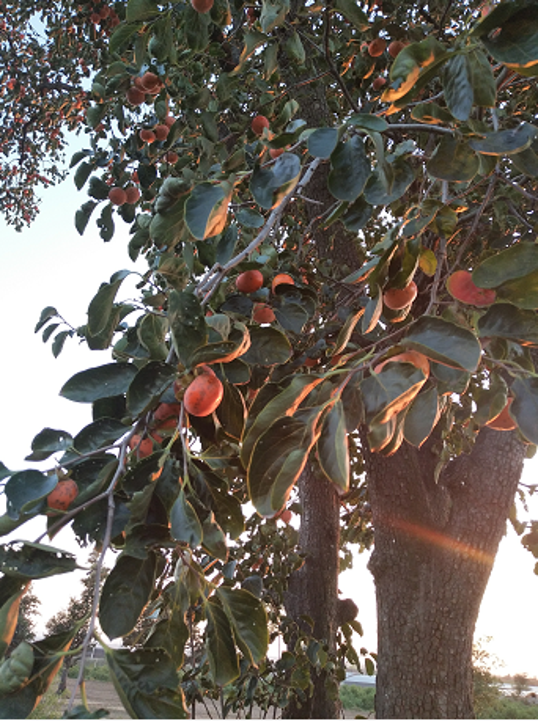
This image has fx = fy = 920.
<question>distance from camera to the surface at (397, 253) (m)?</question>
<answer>The surface at (397, 253) sits about 1.154 meters away.</answer>
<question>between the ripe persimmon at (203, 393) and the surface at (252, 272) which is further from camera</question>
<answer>The surface at (252, 272), by depth.</answer>
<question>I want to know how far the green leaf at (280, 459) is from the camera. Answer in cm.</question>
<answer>That's 106.8 centimeters.</answer>
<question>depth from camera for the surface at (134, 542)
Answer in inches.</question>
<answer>Approximately 41.5 inches.</answer>
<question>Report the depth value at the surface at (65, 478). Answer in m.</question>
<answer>1.079 meters from the camera.</answer>
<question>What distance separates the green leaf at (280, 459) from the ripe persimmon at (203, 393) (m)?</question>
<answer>Around 0.118 meters, point to point.</answer>
